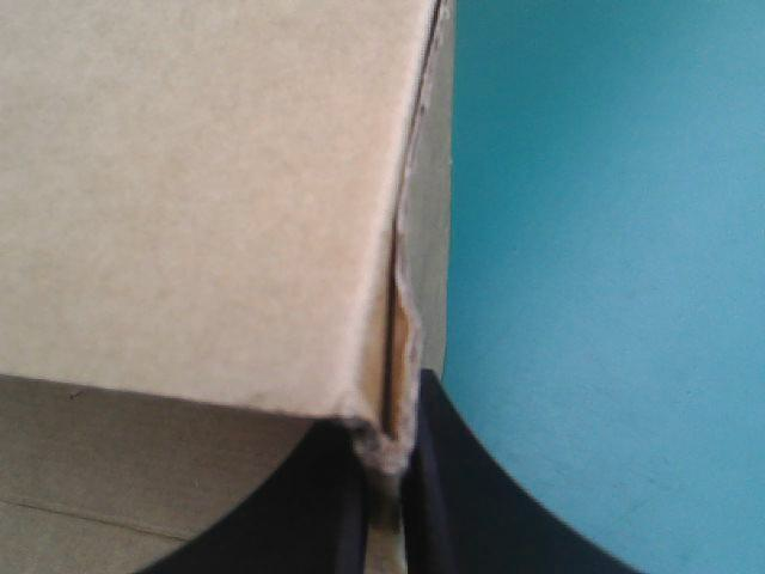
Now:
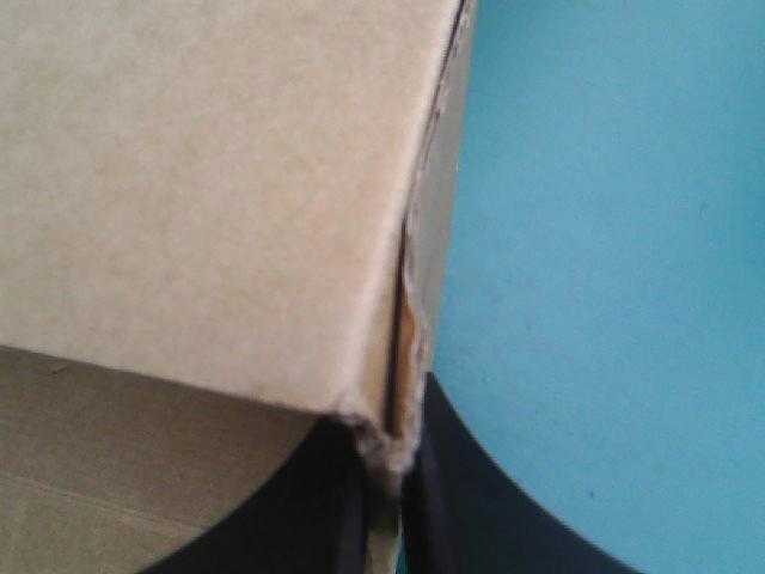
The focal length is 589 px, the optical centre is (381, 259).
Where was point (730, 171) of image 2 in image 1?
out of view
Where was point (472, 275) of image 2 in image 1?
[605, 449]
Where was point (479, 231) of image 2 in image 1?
[615, 385]
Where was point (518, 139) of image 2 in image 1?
[670, 261]
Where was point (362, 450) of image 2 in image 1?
on the gripper
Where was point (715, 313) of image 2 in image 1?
out of view
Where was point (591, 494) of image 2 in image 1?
out of view
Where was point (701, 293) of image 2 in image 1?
out of view
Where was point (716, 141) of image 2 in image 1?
out of view
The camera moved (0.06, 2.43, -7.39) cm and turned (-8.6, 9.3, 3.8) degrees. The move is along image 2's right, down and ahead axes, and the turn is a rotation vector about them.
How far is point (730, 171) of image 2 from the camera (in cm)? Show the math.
Match in image 1: out of view, so can't triangulate
Estimated depth: about 33.1 cm
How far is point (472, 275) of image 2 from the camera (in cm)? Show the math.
Match in image 1: (605, 449)
Lens distortion: small
Without the rotation = (605, 449) rotated by (8.6, -9.3, -3.8) degrees = (504, 338)
Parallax in y = 338 - 275 = 63 px
Pixels from centre = 338 - 259 = 79 px
Depth = (focal length * move down - pixels from centre * move ahead) / parallax = (589 * 2.43 - 79 * (-7.39)) / 63 = (1431.27 - (-583.81)) / 63 = 2015.08 / 63 = 32.0 cm
